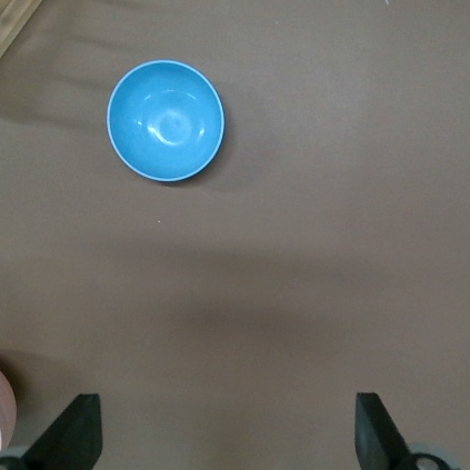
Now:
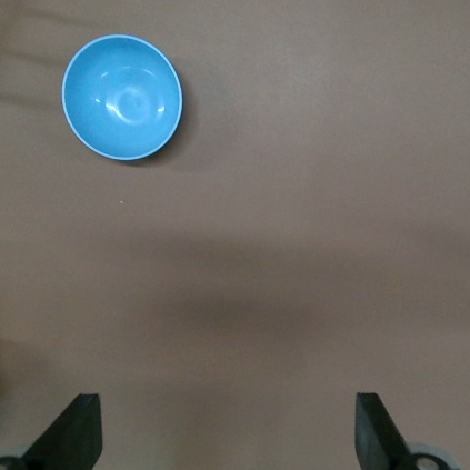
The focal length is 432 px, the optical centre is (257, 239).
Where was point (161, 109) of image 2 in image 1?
[202, 131]
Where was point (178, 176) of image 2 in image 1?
[215, 196]
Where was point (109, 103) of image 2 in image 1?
[150, 126]
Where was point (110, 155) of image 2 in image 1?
[151, 175]
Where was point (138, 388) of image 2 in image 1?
[171, 406]
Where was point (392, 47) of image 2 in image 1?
[429, 71]
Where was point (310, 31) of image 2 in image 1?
[348, 56]
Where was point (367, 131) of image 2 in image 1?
[403, 153]
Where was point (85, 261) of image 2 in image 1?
[121, 279]
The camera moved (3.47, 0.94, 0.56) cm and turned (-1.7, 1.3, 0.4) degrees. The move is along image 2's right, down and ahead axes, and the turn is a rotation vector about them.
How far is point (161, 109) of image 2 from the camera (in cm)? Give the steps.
Same point in image 1: (202, 131)
Lens distortion: small
With the camera's turn undone = (202, 131) rotated by (1.7, -1.3, -0.4) degrees = (191, 117)
Parallax in x = 191 - 161 = 30 px
Pixels from centre = 191 - 257 = -66 px
Depth = (focal length · move right - pixels from centre · move ahead) / parallax = (432 · 3.47 - (-66) · 0.56) / 30 = (1499.04 - (-36.96)) / 30 = 1536 / 30 = 51.2 cm
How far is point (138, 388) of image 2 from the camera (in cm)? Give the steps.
Same point in image 1: (171, 406)
Lens distortion: small
With the camera's turn undone = (171, 406) rotated by (1.7, -1.3, -0.4) degrees = (163, 393)
Parallax in x = 163 - 138 = 25 px
Pixels from centre = 163 - 257 = -94 px
Depth = (focal length · move right - pixels from centre · move ahead) / parallax = (432 · 3.47 - (-94) · 0.56) / 25 = (1499.04 - (-52.64)) / 25 = 1551.68 / 25 = 62.1 cm
